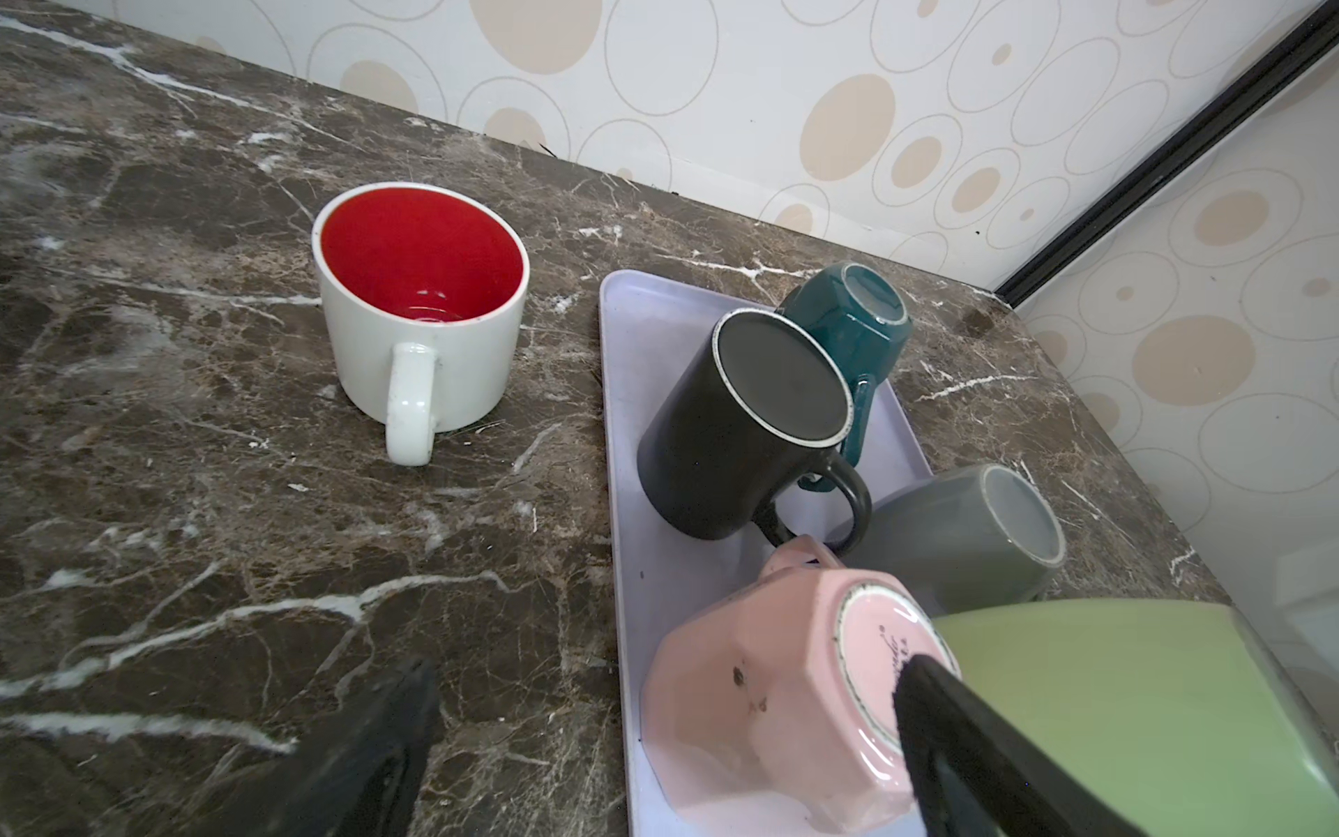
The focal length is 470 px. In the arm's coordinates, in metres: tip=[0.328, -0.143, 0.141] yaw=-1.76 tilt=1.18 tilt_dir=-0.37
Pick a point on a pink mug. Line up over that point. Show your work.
Pink mug: pixel (761, 696)
Going straight down, the gripper lands at: (530, 758)
Gap right in the picture: about 0.050 m
Gap up in the picture: about 0.009 m
Picture right, in the arm's axes = (cos(yaw), sin(yaw)) = (cos(-1.76), sin(-1.76)) = (-0.188, -0.982)
Picture up, in the arm's axes = (-sin(yaw), cos(yaw)) = (0.982, -0.188)
Move = gap right * picture right + gap up * picture up = 0.050 * (-0.188, -0.982) + 0.009 * (0.982, -0.188) = (-0.001, -0.051) m
New position = tip + move = (0.328, -0.143) + (-0.001, -0.051) = (0.327, -0.194) m
Distance to move = sqrt((-0.001)^2 + (-0.051)^2) = 0.051 m
Lined up before the move (within 0.02 m)? 0.051 >= 0.02, so no
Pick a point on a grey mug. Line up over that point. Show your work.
Grey mug: pixel (956, 536)
Going straight down, the gripper lands at: (530, 758)
Gap right in the picture: about 0.172 m
Gap up in the picture: about 0.080 m
Picture right, in the arm's axes = (cos(yaw), sin(yaw)) = (cos(-1.76), sin(-1.76)) = (-0.188, -0.982)
Picture up, in the arm's axes = (-sin(yaw), cos(yaw)) = (0.982, -0.188)
Move = gap right * picture right + gap up * picture up = 0.172 * (-0.188, -0.982) + 0.080 * (0.982, -0.188) = (0.046, -0.184) m
New position = tip + move = (0.328, -0.143) + (0.046, -0.184) = (0.374, -0.327) m
Distance to move = sqrt(0.046^2 + (-0.184)^2) = 0.190 m
Lined up before the move (within 0.02 m)? 0.190 >= 0.02, so no
